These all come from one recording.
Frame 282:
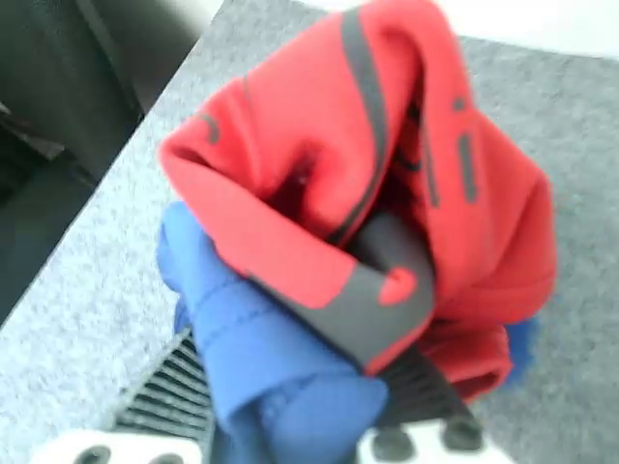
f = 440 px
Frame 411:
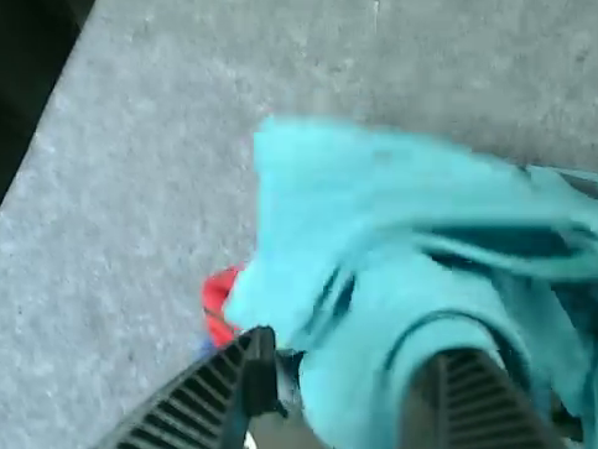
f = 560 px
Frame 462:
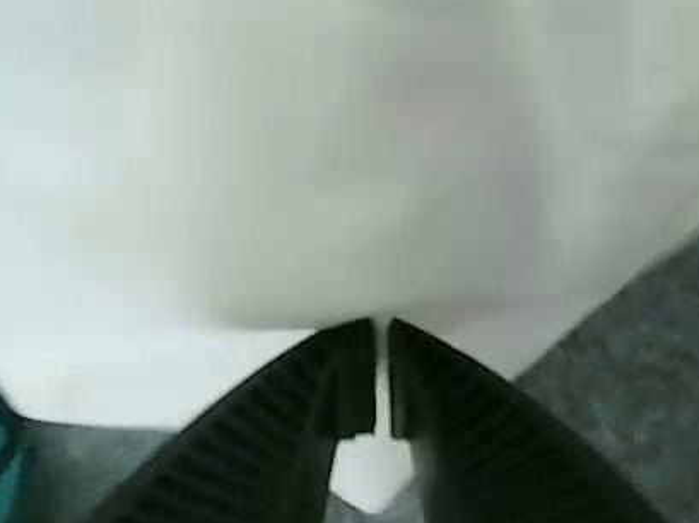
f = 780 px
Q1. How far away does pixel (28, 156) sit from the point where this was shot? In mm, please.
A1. Approximately 151 mm

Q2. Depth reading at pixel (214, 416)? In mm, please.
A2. Approximately 108 mm

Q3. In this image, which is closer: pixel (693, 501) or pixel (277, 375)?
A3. Pixel (277, 375)

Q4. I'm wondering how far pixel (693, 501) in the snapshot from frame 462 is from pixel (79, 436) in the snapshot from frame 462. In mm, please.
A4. Approximately 137 mm

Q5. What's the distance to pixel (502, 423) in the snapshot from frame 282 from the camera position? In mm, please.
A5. Approximately 276 mm

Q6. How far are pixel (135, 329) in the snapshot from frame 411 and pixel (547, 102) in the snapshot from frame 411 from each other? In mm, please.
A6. Approximately 229 mm

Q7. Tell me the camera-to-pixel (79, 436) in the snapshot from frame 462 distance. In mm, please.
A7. Approximately 185 mm

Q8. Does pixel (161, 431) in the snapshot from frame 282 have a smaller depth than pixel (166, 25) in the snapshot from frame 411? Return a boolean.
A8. True

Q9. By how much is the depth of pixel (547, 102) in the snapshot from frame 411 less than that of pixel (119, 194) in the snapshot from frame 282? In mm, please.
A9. 42 mm

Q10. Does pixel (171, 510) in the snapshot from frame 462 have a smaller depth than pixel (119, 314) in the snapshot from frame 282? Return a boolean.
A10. True

